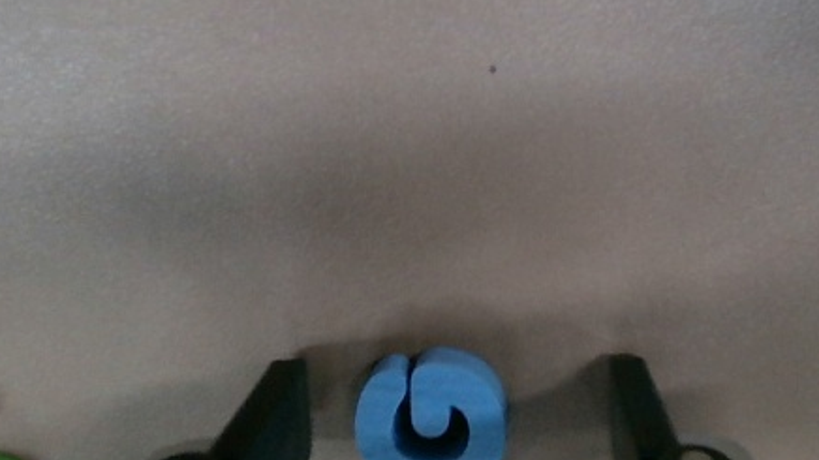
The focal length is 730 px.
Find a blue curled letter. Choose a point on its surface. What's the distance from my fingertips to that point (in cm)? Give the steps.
Where the fingertips would meet: pixel (457, 387), depth ≈ 16.4 cm
Blue curled letter: pixel (431, 423), depth ≈ 15.0 cm
Ahead = object depth - fingertip depth = 15.0 - 16.4 = -1.4 cm
Right of the fingertips ≈ -0.5 cm
Down from the fingertips ≈ 0.2 cm
Total distance = √(ahead² + right² + down²) = √((-1.4)² + (-0.5)² + 0.2²) = 1.5 cm
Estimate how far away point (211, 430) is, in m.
0.16
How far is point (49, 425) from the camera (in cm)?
15.9
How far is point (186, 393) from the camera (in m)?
0.16
